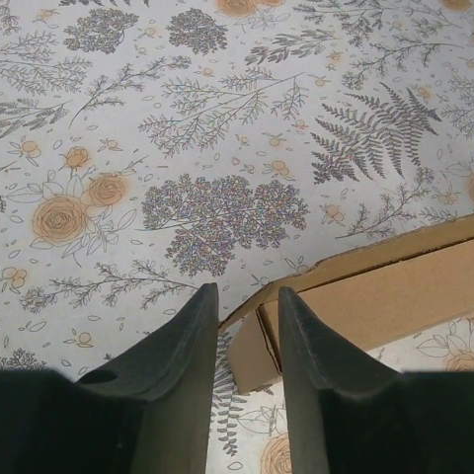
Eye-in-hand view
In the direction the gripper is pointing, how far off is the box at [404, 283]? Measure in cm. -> 2.4 centimetres.
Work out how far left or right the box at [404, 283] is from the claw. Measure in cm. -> Right: 6.7 centimetres.
